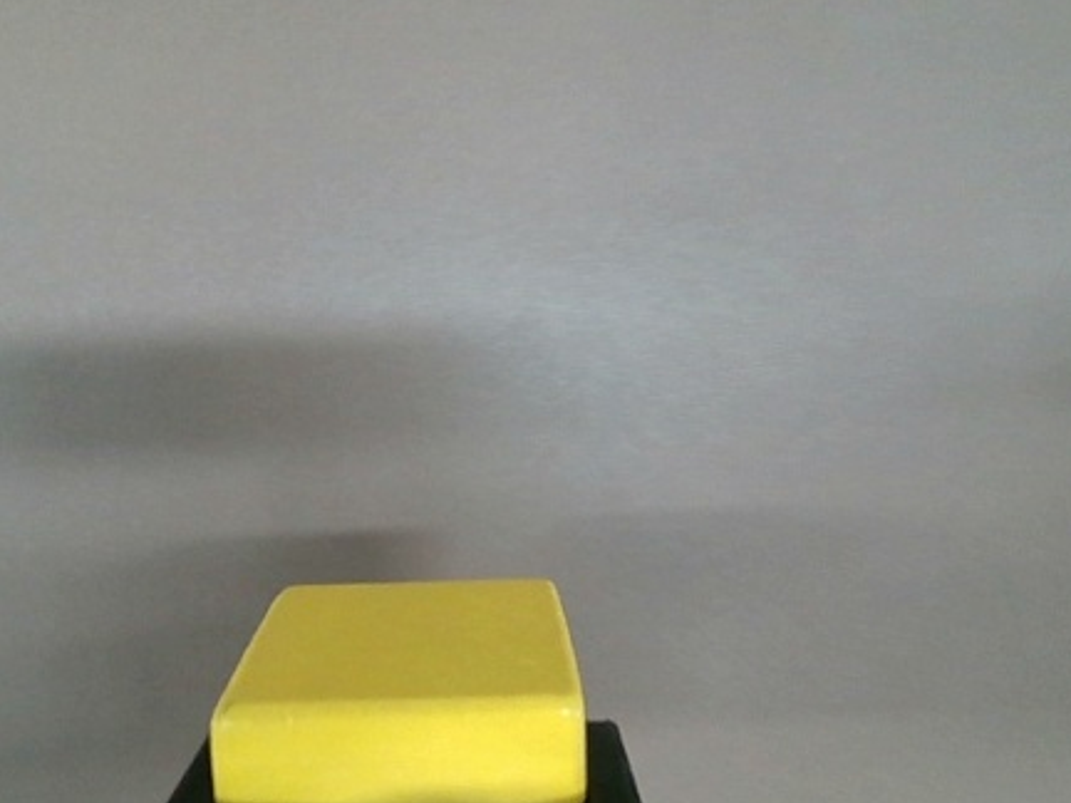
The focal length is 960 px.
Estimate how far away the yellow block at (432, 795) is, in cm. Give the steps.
True size ≈ 4.9 cm
Opposite edges: (216, 795), (583, 795)
Apparent size = 583 − 216 = 367 px
Depth = focal length × true size / apparent size = 960 × 4.9 / 367 = 12.8 cm
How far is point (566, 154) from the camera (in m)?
0.240
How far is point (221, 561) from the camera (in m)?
0.241
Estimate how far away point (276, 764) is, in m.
0.125
